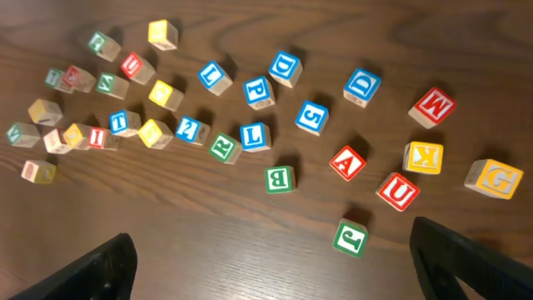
Going straight from the wooden block seen at (286,69) to the red-edged block seen at (346,162) covers 0.133 m.
The breadth of the red-edged block seen at (346,162) is about 0.030 m.
The depth of the wooden block seen at (286,69) is 0.330 m.
To fit around the wooden block seen at (286,69), the fingers should spread 0.037 m.
